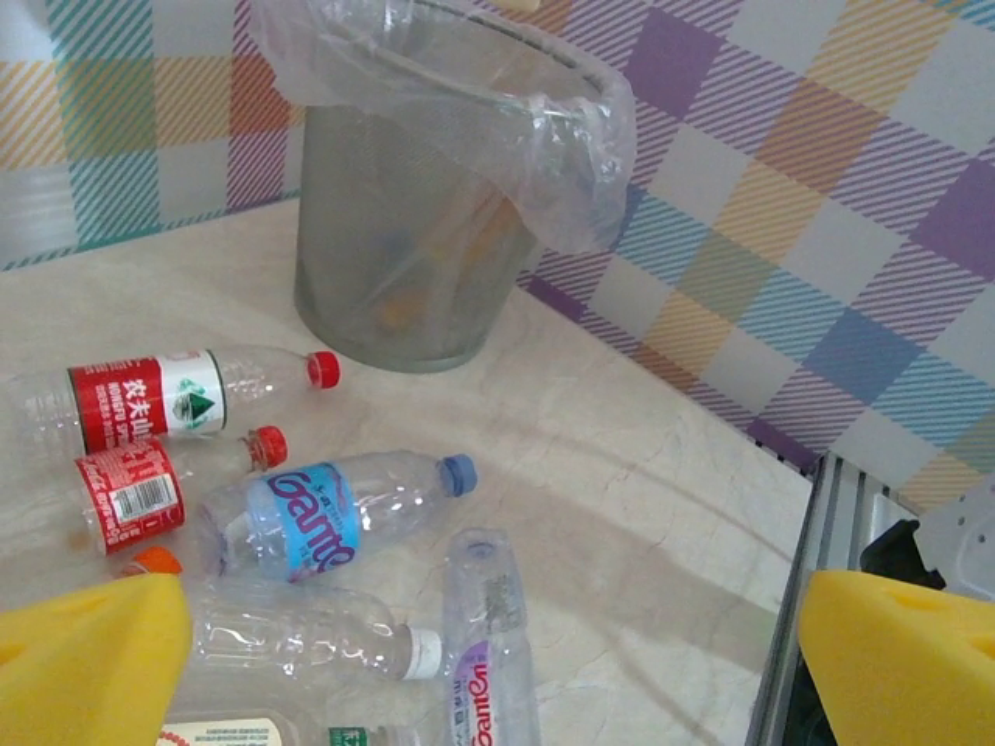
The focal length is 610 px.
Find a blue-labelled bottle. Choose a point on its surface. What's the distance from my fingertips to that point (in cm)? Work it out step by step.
Where the fingertips would meet: pixel (494, 606), depth: about 9.3 cm
Blue-labelled bottle: pixel (296, 524), depth: about 36.7 cm
Ahead = object depth - fingertip depth = 36.7 - 9.3 = 27.4 cm
Right of the fingertips: about -11.7 cm
Down from the fingertips: about 5.5 cm
Straight-line distance = sqrt(ahead^2 + right^2 + down^2) = sqrt(27.4^2 + (-11.7)^2 + 5.5^2) = 30.3 cm
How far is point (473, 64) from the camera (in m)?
0.616
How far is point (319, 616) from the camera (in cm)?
33.9
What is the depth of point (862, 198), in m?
0.623
